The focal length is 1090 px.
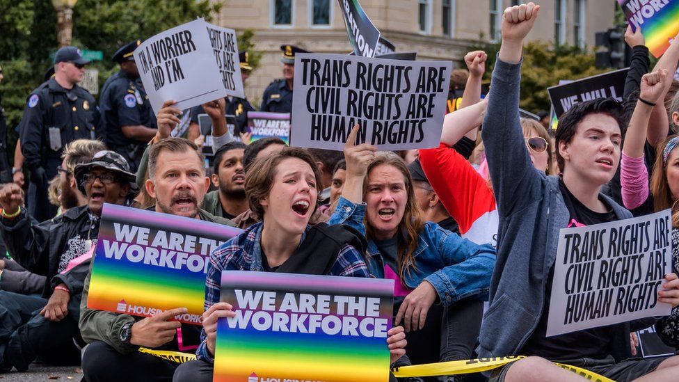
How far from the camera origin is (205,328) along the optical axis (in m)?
4.93

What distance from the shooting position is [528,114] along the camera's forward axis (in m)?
9.13

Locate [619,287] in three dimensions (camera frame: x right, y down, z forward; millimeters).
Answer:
(1293, 446, 5047)

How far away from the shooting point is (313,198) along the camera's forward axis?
520cm

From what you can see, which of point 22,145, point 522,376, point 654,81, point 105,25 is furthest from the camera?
point 105,25

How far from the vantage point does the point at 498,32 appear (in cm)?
4284

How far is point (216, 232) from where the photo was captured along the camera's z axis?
582cm

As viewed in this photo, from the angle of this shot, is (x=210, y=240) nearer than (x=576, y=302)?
No

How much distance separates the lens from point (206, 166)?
12.0m

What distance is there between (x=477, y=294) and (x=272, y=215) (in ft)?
4.42

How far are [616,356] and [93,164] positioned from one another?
3884mm

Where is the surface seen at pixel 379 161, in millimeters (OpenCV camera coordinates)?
(218, -160, 5969)

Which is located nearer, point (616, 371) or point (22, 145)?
point (616, 371)

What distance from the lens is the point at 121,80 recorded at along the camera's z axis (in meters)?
11.6

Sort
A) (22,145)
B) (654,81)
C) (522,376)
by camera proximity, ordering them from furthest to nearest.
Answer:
(22,145) → (654,81) → (522,376)

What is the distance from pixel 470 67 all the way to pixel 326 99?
2.76 feet

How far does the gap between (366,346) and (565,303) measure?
918 mm

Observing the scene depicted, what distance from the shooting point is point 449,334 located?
5848 mm

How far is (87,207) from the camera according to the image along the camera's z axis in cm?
775

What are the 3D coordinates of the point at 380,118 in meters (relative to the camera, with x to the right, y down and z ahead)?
(0.23, -0.40, 5.97)

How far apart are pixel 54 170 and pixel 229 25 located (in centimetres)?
3012

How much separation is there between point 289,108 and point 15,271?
206 inches

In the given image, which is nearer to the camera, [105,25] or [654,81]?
[654,81]
